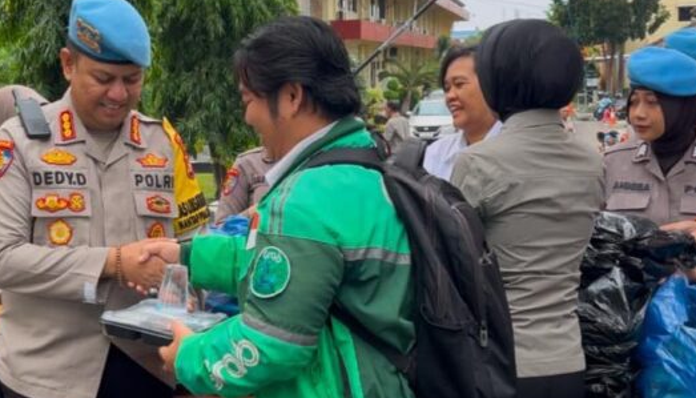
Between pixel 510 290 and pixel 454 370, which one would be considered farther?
pixel 510 290

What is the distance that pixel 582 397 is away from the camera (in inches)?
92.4

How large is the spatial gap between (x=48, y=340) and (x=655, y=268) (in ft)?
5.34

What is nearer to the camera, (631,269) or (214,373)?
(214,373)

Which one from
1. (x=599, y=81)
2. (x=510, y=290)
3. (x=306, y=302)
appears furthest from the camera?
(x=599, y=81)

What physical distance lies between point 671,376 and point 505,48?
3.02ft

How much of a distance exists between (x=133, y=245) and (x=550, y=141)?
41.4 inches

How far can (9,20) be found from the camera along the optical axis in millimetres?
9415

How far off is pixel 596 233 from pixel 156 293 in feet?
3.92

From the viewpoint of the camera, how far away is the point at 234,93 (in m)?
13.1

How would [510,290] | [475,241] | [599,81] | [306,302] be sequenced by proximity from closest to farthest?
1. [306,302]
2. [475,241]
3. [510,290]
4. [599,81]

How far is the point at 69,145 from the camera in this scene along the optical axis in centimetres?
245

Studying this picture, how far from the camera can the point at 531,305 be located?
2284mm

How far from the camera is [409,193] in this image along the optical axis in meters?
1.77

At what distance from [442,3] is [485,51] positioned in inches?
1837

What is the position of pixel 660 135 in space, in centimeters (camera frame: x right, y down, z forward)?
(102, -21, 310)

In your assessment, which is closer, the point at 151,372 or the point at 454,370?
the point at 454,370

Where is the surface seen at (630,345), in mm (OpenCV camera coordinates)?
(734, 381, 2476)

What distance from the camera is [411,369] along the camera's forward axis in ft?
5.88

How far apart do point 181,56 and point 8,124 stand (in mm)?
11097

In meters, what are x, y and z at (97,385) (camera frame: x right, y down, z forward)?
(-0.64, 0.48, 2.41)

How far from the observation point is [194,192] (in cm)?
277

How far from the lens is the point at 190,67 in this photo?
13345mm
